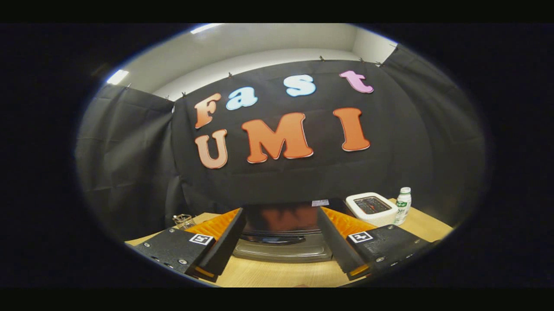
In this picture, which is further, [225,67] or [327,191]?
[225,67]

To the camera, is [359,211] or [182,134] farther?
[182,134]

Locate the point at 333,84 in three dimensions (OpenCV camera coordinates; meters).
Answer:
(0.326, -0.550, 0.718)

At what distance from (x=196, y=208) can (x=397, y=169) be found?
153.2cm

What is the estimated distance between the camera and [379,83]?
640 mm

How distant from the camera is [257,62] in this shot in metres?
1.003

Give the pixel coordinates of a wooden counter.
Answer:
(281, 272)

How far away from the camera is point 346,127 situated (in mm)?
717

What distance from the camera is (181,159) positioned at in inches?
38.63

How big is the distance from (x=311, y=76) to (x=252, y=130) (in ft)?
1.846

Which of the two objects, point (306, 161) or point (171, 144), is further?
point (171, 144)

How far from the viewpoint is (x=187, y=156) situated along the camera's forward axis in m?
0.973

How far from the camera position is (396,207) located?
11.49 inches

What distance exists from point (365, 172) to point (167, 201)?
1.496 m

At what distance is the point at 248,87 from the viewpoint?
837 mm

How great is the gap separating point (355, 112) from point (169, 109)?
5.015 feet

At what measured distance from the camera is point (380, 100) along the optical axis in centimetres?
65.3

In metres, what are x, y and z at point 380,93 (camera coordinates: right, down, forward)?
(0.652, -0.504, 0.648)
